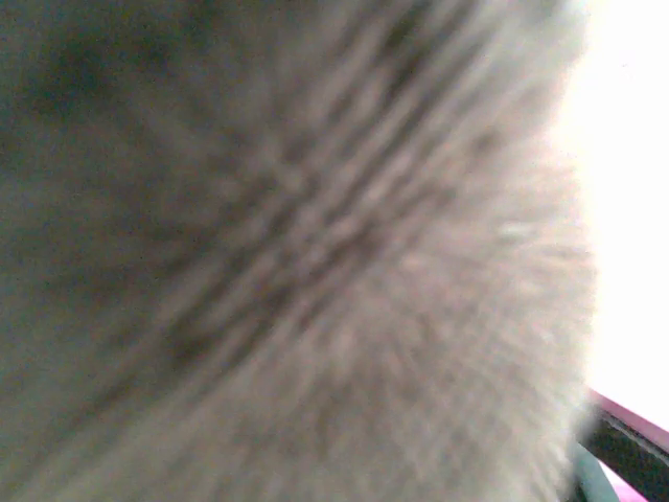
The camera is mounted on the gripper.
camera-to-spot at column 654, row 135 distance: 26.9 cm
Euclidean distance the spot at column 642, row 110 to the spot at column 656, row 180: 6.5 cm
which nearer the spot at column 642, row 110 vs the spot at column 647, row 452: The spot at column 647, row 452
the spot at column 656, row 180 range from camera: 28.9 cm
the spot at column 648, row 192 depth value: 28.6 cm
